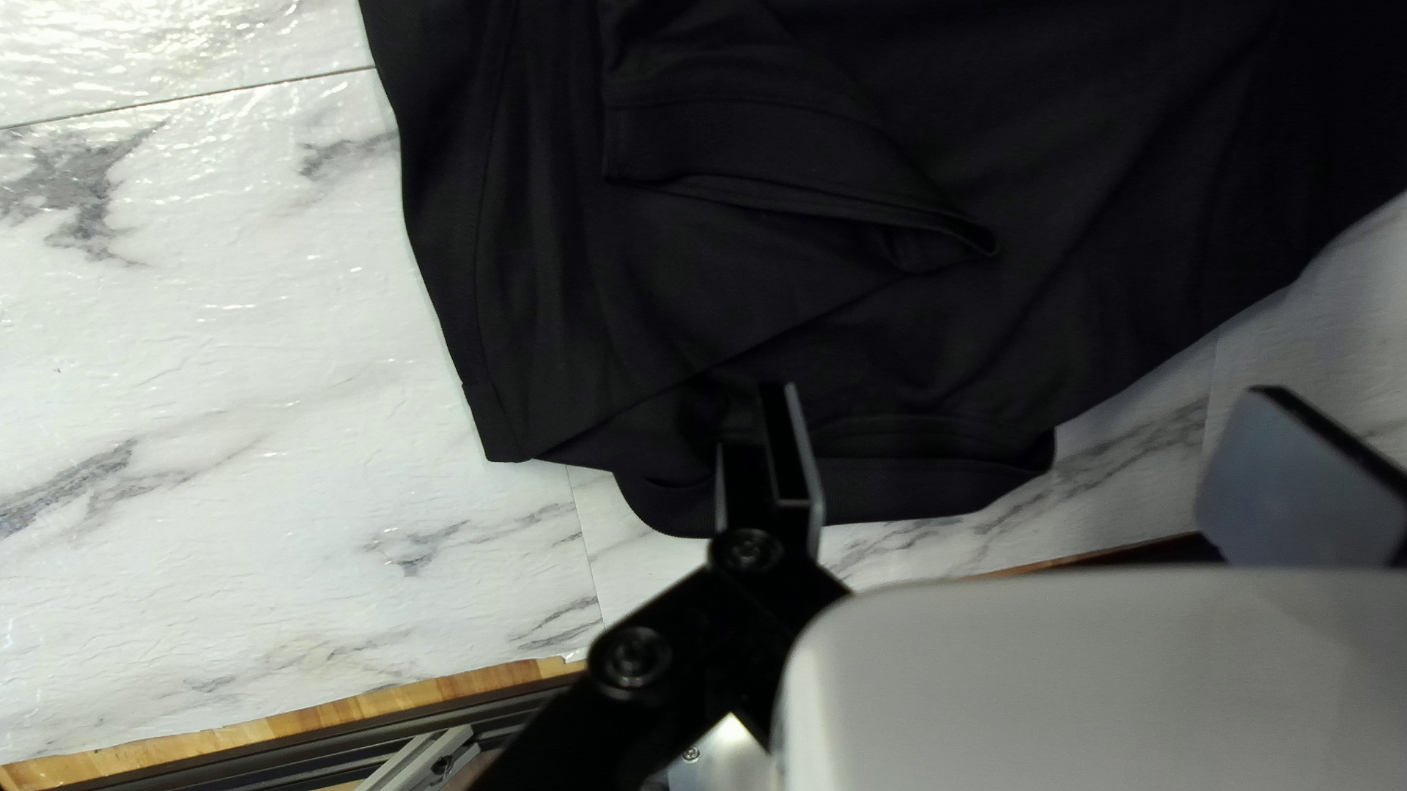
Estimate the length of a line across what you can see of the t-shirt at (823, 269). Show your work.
Actual span: about 36.7 cm
Edge pixels: (421, 269), (1302, 269)
Apparent span = 1302 - 421 = 881 px
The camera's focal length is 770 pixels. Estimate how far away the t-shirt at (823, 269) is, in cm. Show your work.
Depth = focal length * actual span / apparent span = 770 * 36.7 / 881 = 32.1 cm
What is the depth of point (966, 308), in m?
0.322
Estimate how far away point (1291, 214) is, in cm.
32.8
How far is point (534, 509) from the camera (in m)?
0.350
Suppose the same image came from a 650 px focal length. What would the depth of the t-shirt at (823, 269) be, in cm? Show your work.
Depth = focal length * actual span / apparent span = 650 * 36.7 / 881 = 27.1 cm
